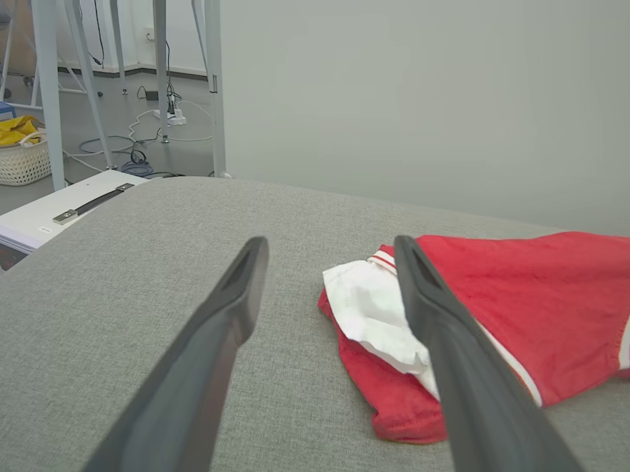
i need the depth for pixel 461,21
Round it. 50 cm
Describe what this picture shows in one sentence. Two dark gripper fingers reach over a grey fabric-like surface where a red and white piece of cloth lies, with cables, metal legs and a basket on the floor in the background.
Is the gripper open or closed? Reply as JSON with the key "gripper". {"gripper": "open"}
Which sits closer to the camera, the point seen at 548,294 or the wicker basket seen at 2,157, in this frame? The point seen at 548,294
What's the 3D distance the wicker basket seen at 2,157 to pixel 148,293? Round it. 117 cm
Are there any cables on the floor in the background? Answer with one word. Yes
